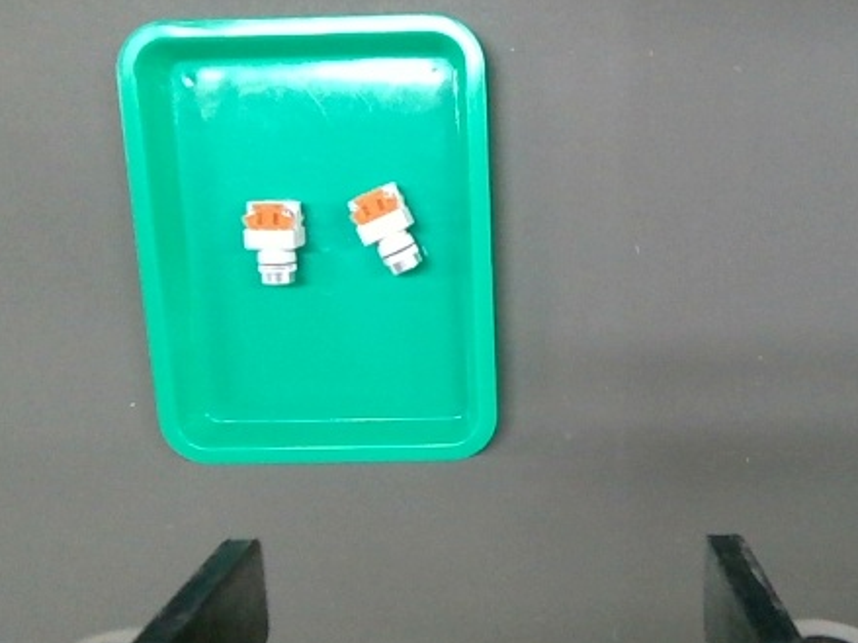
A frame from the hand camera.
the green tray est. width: 26.2cm
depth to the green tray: 60.5cm
